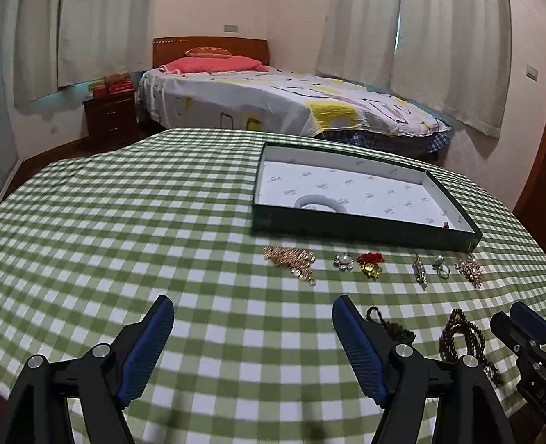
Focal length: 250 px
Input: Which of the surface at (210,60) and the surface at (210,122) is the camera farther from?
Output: surface at (210,60)
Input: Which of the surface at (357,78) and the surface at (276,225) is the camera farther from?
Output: surface at (357,78)
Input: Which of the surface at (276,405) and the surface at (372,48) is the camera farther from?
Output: surface at (372,48)
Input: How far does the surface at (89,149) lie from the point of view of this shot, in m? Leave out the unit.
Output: 1.8
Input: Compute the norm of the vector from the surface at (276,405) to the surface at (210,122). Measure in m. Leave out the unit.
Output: 1.1
